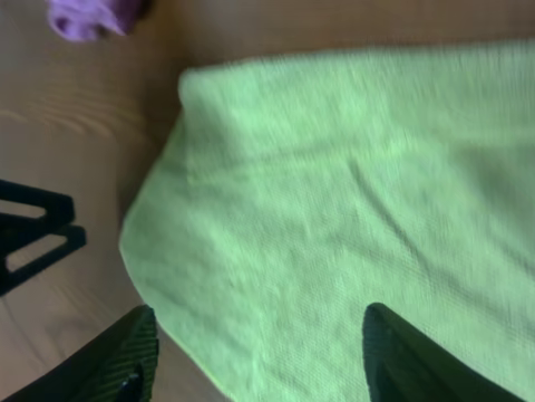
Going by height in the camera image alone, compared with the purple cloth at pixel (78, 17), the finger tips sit lower.
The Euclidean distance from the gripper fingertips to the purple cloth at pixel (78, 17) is 40.5 cm.
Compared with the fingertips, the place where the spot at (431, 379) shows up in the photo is lower.
